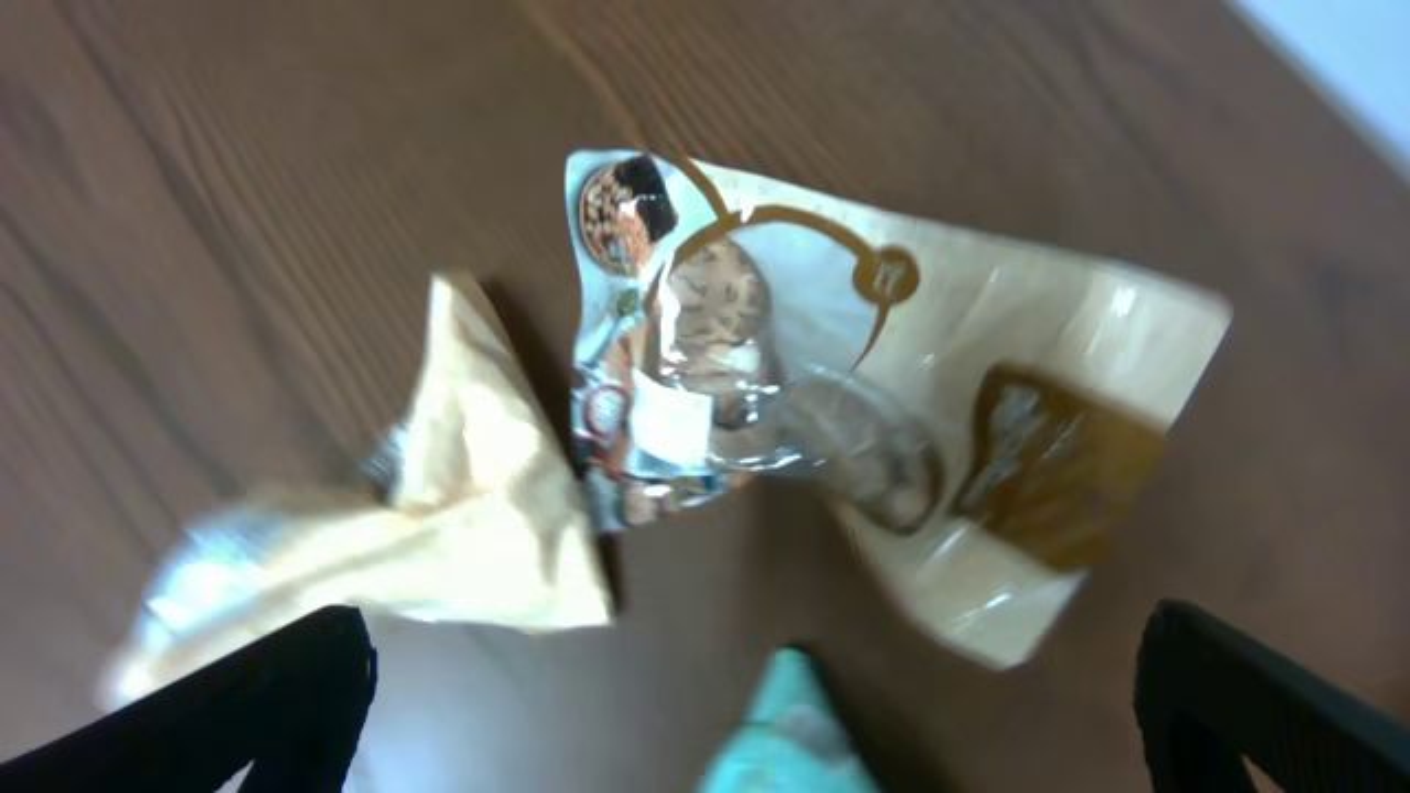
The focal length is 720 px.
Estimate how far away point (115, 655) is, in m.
0.276
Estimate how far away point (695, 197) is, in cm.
25.3
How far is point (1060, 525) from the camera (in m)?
0.268
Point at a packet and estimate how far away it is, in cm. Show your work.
Position in the image: (933, 364)
Endpoints: (582, 307), (1136, 491)
Span in pixels = √((1136 − 582)² + (491 − 307)²) = 584 px
Real span ≈ 21.4 cm
Depth = focal length × real span / span in pixels = 720 × 21.4 / 584 = 26.4 cm
